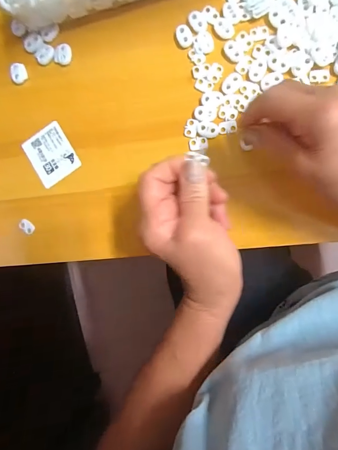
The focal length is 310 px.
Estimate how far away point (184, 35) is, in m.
0.32
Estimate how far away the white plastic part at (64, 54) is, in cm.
34.1
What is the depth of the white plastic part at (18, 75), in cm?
34.7
